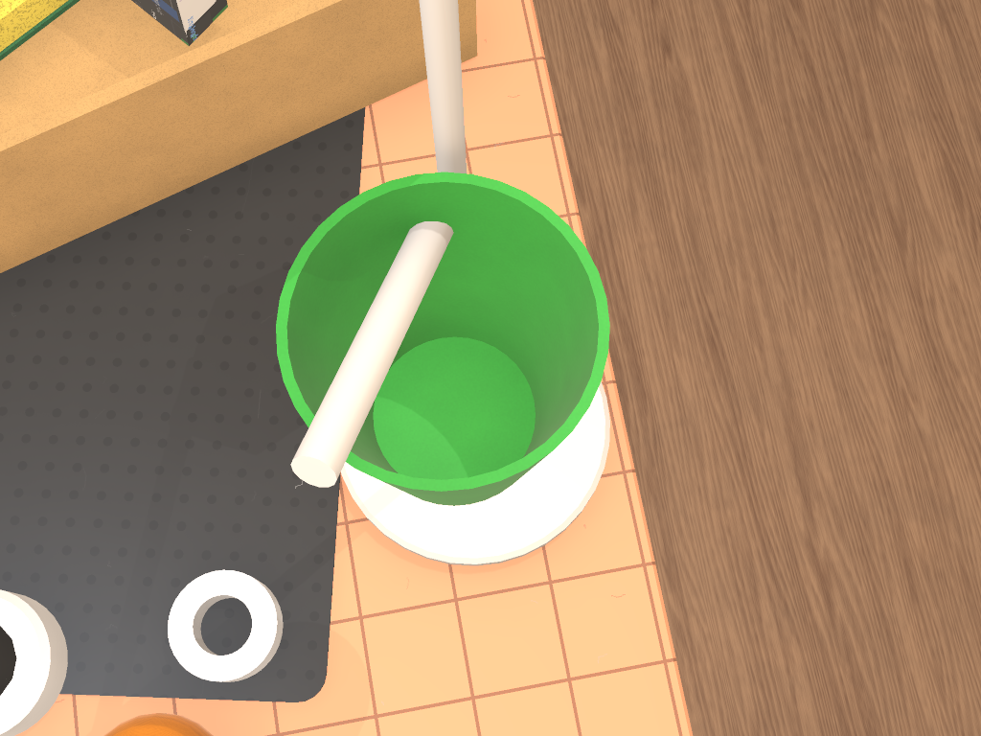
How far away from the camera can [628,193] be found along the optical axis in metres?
1.73

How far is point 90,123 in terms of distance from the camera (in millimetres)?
640

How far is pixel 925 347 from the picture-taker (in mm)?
1670

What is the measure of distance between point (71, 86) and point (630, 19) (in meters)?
1.19

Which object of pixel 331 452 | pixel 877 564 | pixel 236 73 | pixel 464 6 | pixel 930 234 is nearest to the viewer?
pixel 331 452

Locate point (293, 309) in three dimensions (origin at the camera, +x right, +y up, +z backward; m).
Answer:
(-0.054, 0.016, -0.333)

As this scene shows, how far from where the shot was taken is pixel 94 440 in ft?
2.32

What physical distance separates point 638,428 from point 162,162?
102.9 centimetres

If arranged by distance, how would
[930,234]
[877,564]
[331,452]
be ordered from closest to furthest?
[331,452] → [877,564] → [930,234]

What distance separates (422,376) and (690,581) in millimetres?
1221

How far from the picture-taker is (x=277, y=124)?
73.1cm

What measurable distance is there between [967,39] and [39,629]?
1.60 meters

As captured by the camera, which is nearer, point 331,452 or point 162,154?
point 331,452

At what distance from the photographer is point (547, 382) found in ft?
1.32

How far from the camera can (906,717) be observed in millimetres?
1542

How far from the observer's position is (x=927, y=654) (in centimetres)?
156.2

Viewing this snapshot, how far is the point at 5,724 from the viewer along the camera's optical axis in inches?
24.93

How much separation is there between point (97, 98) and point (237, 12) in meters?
0.17

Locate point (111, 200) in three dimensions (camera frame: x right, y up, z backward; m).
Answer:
(-0.222, 0.098, -0.720)

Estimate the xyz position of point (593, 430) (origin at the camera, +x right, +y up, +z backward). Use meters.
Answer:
(0.058, -0.035, -0.694)

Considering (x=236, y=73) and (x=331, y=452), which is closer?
(x=331, y=452)

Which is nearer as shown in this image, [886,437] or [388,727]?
[388,727]

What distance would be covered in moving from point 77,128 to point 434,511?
0.28 meters
